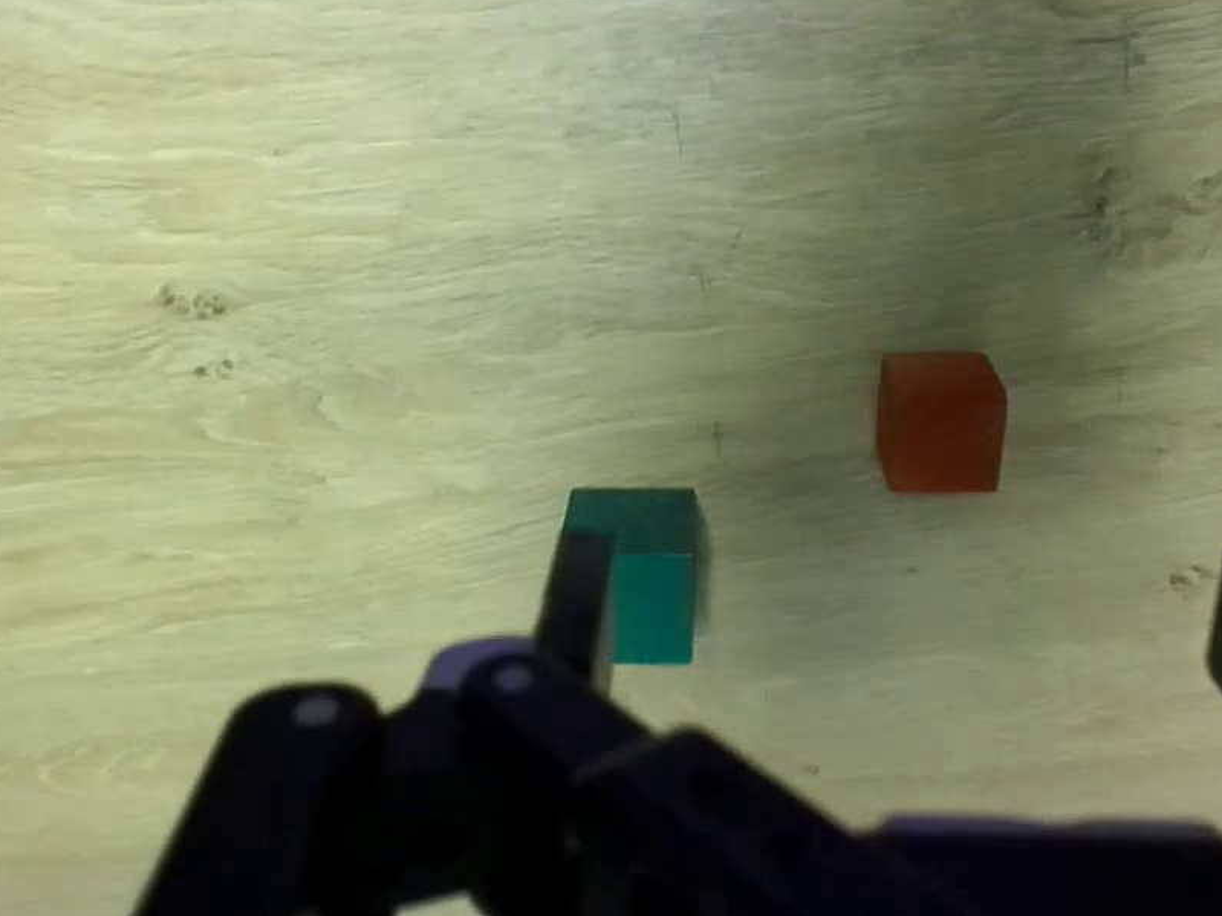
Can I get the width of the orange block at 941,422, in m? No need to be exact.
0.05

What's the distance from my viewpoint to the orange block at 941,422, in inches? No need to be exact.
16

